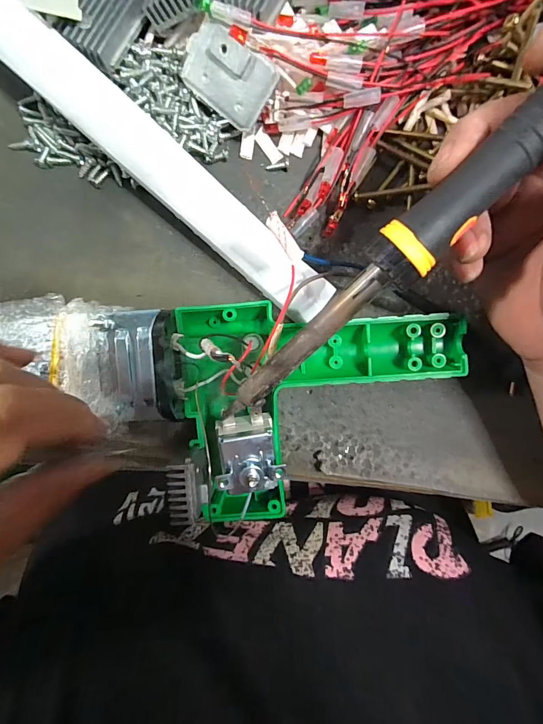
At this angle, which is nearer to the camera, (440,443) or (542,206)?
(542,206)

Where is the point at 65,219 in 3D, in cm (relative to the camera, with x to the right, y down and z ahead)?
(-11.8, -8.2, 20.4)

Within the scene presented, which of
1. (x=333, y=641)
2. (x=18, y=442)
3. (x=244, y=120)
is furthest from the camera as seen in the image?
(x=244, y=120)

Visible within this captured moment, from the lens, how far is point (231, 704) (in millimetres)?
155

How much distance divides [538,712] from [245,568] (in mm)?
147

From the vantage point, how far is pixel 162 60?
19.3 cm

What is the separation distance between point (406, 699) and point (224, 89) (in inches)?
11.82

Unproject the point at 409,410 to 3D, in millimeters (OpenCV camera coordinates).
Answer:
(86, 30, 222)

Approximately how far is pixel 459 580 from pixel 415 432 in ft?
0.270

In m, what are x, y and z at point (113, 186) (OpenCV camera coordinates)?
(-0.090, -0.100, 0.203)

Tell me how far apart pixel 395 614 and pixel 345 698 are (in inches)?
1.68

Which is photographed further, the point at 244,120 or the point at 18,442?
the point at 244,120

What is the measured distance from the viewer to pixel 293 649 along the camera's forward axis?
0.167m

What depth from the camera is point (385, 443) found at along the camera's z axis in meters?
0.225

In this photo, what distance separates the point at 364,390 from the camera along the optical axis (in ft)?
0.719

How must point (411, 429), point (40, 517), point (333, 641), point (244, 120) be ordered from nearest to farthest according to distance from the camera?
1. point (40, 517)
2. point (333, 641)
3. point (244, 120)
4. point (411, 429)

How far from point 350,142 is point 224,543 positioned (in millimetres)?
237

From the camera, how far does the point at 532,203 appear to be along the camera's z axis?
0.491ft

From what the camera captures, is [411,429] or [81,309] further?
[411,429]

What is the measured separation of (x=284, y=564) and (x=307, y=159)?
0.752 feet

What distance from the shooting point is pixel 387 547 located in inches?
8.02

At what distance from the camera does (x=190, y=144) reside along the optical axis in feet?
0.638

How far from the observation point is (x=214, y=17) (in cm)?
17.1
